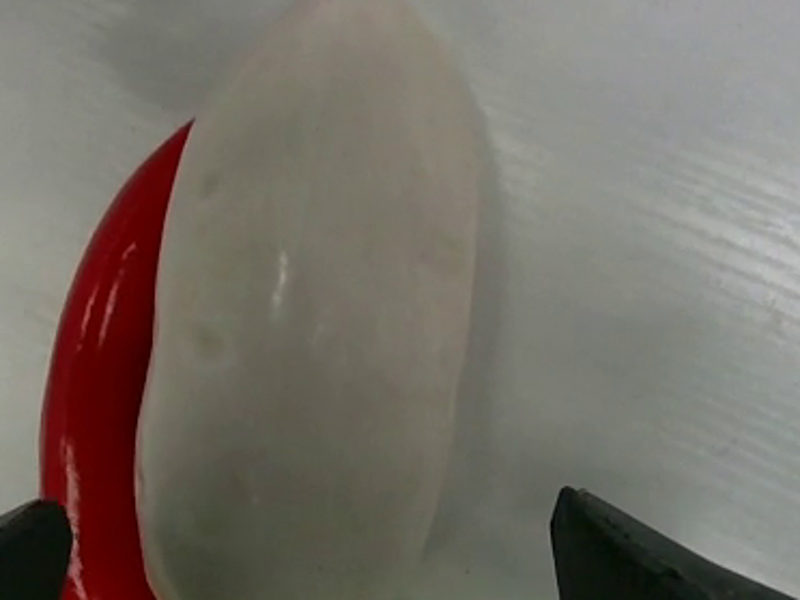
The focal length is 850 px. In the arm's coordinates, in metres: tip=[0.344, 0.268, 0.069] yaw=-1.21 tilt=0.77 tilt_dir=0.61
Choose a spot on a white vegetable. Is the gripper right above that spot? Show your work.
White vegetable: at (321, 218)
Going straight down, the gripper lands at: (307, 518)
Offset right in the image ≈ 0.004 m
Offset up in the image ≈ 0.051 m
Image right, in the arm's axes = (cos(yaw), sin(yaw)) = (cos(-1.21), sin(-1.21)) = (0.353, -0.936)
Image up, in the arm's axes = (-sin(yaw), cos(yaw)) = (0.936, 0.353)
Move = offset right · image right + offset up · image up = 0.004 · (0.353, -0.936) + 0.051 · (0.936, 0.353) = (0.049, 0.014) m
Target = tip + move = (0.344, 0.268) + (0.049, 0.014) = (0.393, 0.282) m
Length of the move = √(0.049² + 0.014²) = 0.051 m
Lined up (within 0.02 m)? 0.051 ≥ 0.02, so no
